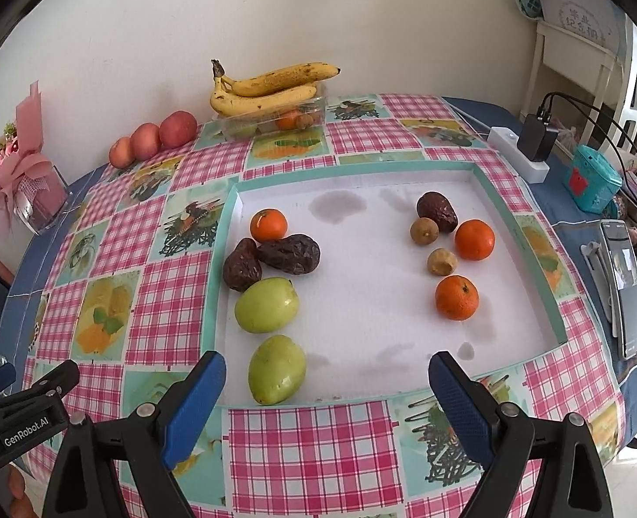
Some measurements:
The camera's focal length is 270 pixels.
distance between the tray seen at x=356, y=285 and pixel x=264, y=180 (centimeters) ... 15.9
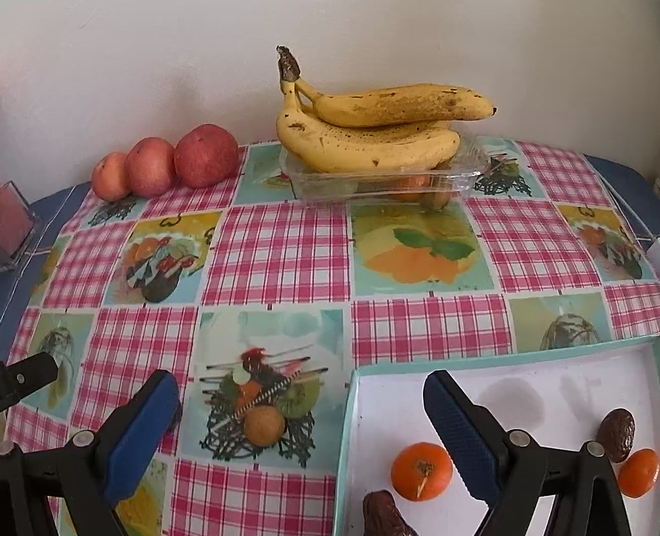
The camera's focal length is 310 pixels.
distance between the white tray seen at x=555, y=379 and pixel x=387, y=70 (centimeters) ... 36.1
